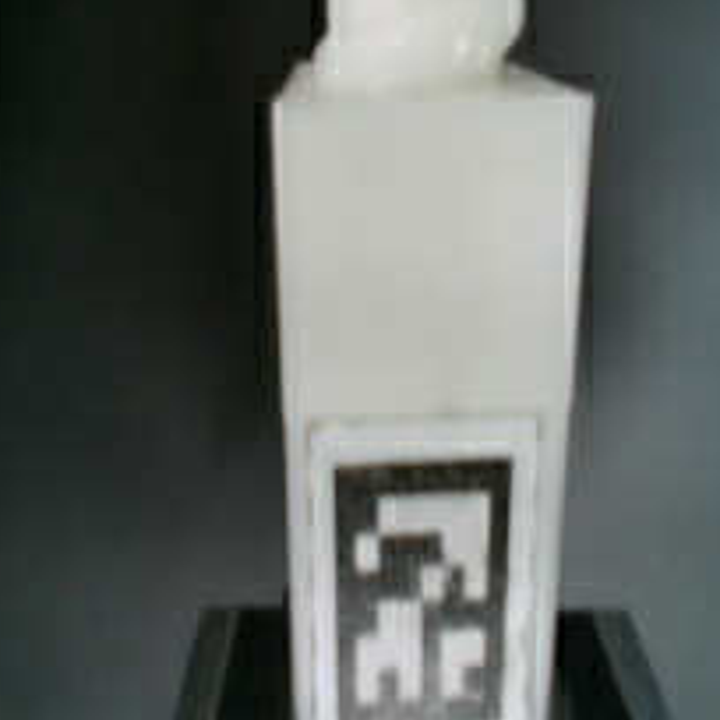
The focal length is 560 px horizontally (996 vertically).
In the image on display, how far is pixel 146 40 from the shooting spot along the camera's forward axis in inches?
3.29

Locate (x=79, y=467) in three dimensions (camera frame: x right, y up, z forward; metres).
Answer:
(-0.047, -0.010, 0.095)

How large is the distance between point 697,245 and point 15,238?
11.3 centimetres

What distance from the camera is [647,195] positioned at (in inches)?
3.76

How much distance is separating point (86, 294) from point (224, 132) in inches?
1.04

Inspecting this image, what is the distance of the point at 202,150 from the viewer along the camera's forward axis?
8.7cm

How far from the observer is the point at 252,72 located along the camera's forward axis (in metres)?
0.09

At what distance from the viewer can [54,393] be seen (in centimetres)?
9.2

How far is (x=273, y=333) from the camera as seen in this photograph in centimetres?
9.4

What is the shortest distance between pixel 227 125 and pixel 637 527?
0.09m

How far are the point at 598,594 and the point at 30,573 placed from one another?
0.344 ft

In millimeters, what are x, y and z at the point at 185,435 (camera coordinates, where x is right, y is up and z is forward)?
(-30, -7, 96)

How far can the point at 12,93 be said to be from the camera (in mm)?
83

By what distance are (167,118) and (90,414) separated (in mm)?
31

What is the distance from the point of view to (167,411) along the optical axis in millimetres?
95

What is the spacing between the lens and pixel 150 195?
88mm

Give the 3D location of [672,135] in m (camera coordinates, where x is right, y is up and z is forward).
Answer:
(0.053, 0.021, 0.094)
